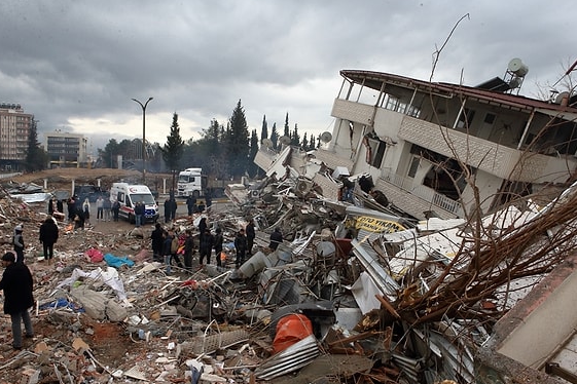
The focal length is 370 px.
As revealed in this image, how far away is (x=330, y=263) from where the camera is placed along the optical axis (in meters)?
7.97

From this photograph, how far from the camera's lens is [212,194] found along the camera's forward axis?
3071 cm

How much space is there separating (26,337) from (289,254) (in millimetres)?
5582

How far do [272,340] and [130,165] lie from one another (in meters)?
67.3

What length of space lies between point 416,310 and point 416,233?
144 inches

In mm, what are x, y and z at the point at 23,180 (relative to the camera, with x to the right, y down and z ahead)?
(-24237, -1080, 33586)

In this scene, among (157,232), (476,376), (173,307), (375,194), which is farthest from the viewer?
(375,194)

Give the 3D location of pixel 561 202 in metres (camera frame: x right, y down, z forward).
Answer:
(3.03, 0.12, 4.23)

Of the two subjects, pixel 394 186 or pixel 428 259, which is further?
pixel 394 186

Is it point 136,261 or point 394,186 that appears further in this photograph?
point 394,186

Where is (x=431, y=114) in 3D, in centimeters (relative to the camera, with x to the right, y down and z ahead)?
(689, -375, 1816)

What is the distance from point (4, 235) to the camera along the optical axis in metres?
12.8

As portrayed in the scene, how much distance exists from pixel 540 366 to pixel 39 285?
9.50 metres

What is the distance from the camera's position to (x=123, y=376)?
16.3ft

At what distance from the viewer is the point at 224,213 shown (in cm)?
1794

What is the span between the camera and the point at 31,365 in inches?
189

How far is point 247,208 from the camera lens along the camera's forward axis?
686 inches

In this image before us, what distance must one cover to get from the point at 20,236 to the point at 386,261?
897 cm

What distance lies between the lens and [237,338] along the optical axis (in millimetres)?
6101

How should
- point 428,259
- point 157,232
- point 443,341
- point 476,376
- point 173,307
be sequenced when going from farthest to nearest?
point 157,232 → point 173,307 → point 428,259 → point 443,341 → point 476,376

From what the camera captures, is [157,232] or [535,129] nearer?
[157,232]

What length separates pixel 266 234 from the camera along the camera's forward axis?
13.6m

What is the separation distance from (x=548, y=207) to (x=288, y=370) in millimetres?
3758
